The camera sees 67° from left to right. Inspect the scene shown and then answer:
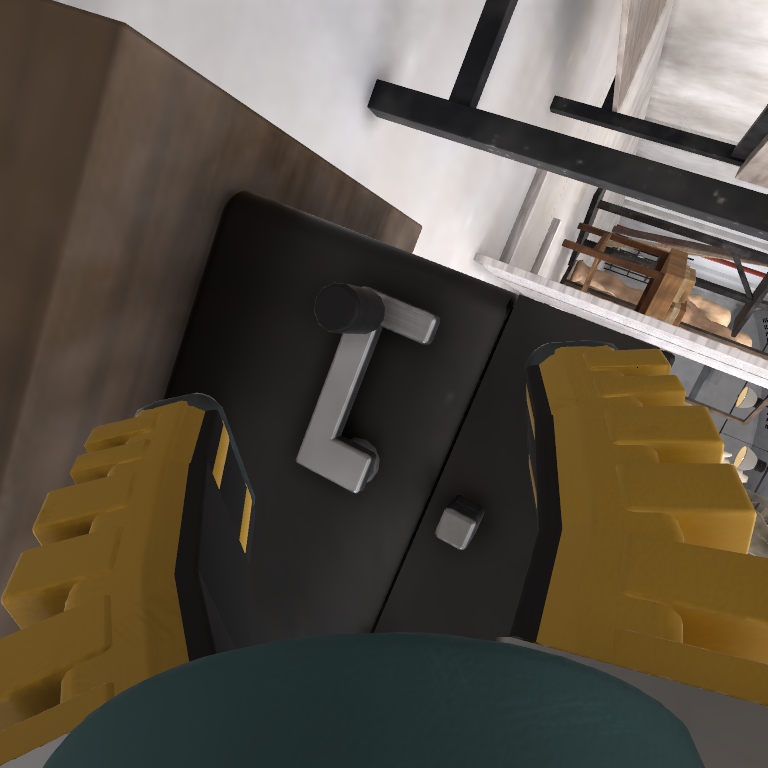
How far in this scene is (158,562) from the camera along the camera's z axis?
0.262 ft

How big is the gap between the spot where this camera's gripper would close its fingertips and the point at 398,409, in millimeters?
100

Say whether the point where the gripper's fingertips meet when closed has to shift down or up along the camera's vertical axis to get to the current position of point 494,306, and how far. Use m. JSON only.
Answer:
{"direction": "up", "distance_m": 0.042}

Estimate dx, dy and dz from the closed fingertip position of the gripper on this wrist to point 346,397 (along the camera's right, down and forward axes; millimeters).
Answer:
(-13, -10, 92)

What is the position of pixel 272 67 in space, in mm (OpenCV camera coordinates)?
(-148, -420, 771)

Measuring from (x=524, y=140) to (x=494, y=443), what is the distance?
0.872 metres

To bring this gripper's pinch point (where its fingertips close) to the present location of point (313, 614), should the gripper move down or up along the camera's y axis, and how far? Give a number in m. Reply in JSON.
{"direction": "down", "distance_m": 0.078}

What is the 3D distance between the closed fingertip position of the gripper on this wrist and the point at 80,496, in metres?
0.054

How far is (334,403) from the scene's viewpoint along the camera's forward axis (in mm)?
211

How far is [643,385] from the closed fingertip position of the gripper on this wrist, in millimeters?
51

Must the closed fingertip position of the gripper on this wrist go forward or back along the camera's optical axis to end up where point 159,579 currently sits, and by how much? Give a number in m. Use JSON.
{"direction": "back", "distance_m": 0.040}

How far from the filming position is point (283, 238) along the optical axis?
8.96 inches

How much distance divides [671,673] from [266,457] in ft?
0.647

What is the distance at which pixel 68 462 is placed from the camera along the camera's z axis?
0.221 meters

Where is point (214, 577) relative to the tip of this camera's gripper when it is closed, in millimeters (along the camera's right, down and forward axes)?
(-25, 14, -30)

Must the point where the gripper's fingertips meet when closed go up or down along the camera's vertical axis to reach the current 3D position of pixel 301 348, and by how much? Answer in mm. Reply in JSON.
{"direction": "up", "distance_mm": 29}

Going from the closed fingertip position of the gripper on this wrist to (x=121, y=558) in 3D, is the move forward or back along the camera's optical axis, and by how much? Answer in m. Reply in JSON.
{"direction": "back", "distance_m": 0.037}

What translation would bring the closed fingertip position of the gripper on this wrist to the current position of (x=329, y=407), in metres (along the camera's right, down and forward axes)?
(-0.019, -0.007, 0.094)

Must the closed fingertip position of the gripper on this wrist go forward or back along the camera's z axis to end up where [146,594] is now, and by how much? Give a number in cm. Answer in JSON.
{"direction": "back", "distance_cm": 4.3}

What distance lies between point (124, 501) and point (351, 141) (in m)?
1.048
